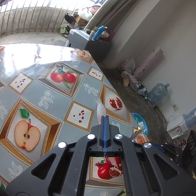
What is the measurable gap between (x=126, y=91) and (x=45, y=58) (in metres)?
1.20

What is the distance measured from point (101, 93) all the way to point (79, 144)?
0.864 ft

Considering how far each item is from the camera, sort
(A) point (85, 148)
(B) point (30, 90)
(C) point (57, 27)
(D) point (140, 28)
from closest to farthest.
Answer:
(A) point (85, 148), (B) point (30, 90), (D) point (140, 28), (C) point (57, 27)

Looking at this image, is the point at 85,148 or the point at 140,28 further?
the point at 140,28

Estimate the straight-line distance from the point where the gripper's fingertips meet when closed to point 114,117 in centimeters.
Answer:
16.6

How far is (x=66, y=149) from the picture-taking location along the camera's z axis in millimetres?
64

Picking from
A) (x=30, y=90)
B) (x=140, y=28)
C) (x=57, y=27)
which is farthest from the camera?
(x=57, y=27)

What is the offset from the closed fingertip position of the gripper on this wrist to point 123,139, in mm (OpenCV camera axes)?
(12, 4, -57)

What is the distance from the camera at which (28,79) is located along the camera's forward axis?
0.22m

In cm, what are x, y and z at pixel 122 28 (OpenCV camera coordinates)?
(36.9, -109.7, 112.8)

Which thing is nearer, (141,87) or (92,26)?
(92,26)

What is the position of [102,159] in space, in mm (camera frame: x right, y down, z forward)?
(7, 148, 188)

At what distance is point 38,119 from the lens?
0.591 feet

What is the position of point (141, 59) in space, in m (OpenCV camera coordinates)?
(0.859, -0.768, 1.600)

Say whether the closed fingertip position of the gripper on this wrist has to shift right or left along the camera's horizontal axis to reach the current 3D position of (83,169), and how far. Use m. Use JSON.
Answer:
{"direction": "left", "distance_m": 0.020}

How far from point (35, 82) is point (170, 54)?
1.88m

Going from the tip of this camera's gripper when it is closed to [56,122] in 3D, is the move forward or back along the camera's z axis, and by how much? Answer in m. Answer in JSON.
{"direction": "forward", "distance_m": 0.068}

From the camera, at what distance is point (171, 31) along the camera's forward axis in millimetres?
938

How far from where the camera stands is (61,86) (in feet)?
0.87

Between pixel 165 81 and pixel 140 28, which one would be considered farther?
pixel 165 81

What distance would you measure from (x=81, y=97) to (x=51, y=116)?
0.355ft

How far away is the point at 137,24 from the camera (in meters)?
0.93

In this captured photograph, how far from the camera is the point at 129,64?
1.53m

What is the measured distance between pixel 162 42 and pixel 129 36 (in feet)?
2.42

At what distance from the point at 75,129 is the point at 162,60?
1.80 metres

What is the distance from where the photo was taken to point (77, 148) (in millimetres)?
63

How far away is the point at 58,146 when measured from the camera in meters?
0.06
